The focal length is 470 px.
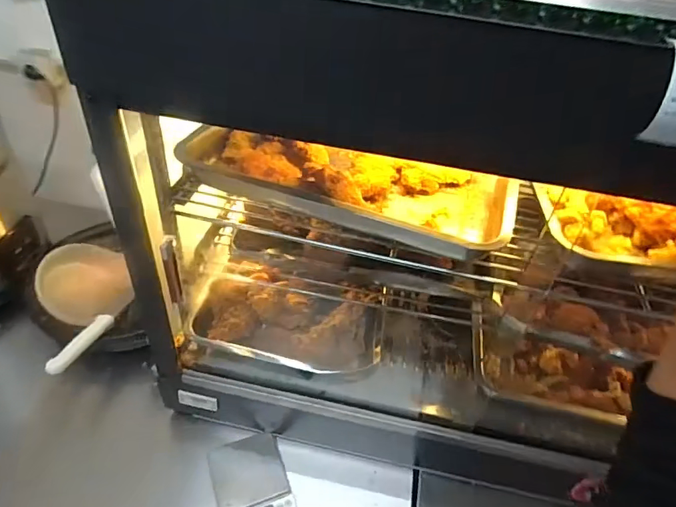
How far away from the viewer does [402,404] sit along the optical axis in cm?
68.1

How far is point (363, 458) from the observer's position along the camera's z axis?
73.0cm

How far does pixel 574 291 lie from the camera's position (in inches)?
23.12

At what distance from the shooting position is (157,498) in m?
0.708

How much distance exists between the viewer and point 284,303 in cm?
73.1

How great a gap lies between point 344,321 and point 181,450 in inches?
13.18

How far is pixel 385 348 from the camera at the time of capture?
719 mm

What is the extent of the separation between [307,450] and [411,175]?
0.457m

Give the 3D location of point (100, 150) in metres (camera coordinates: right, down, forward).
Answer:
(-0.226, -0.098, 0.446)

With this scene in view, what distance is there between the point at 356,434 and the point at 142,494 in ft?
1.106

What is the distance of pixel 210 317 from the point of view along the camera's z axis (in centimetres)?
67.6

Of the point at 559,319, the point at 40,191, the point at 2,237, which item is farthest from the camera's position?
the point at 40,191

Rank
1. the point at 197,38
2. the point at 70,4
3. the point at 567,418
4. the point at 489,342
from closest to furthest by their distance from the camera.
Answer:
the point at 70,4, the point at 197,38, the point at 567,418, the point at 489,342

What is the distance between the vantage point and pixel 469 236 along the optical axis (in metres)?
0.532

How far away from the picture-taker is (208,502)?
0.642 meters

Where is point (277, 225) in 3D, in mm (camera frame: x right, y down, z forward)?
(-84, -39, 656)

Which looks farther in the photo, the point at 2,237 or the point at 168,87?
the point at 2,237

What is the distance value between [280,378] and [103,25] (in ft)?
1.579

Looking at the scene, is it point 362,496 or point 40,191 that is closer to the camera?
point 362,496

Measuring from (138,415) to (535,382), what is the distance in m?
0.627

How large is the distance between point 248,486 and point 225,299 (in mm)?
265

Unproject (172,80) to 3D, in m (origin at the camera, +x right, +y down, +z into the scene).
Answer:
(-0.159, -0.167, 0.451)
